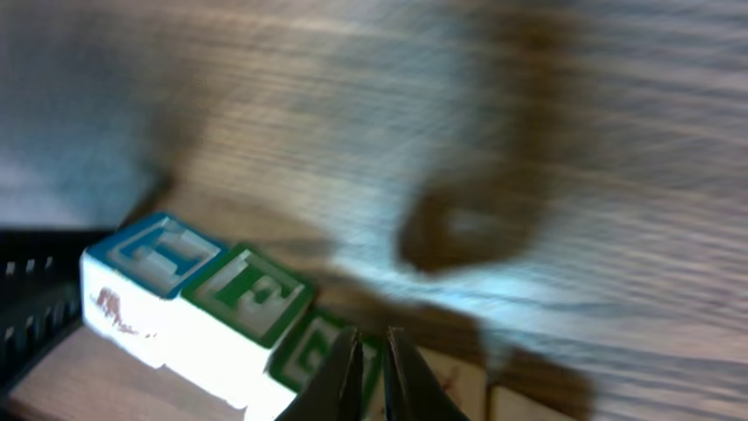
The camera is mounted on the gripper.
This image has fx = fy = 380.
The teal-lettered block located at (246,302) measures 1 inch across.
